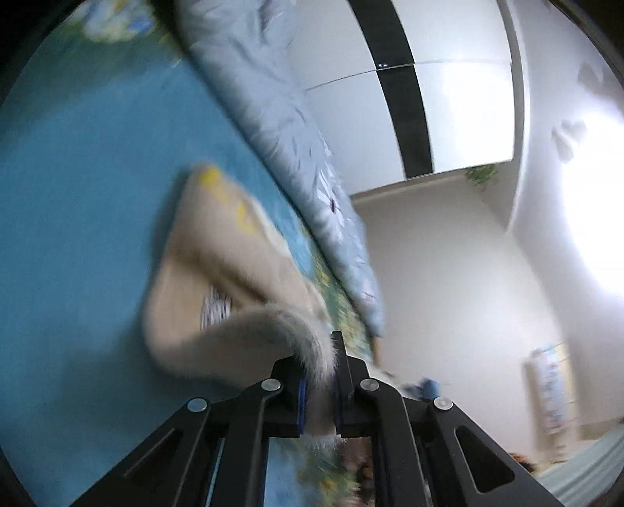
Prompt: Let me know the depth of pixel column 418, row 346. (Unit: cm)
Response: 222.4 centimeters

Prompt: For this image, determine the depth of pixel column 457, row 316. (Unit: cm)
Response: 219.9 centimeters

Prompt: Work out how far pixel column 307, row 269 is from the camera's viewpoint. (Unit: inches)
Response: 23.1 inches

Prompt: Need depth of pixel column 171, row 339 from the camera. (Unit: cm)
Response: 17.3 centimeters

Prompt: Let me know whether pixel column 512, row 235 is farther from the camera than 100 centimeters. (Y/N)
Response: Y

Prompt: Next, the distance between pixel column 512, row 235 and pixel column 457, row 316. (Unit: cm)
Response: 145.9 centimeters

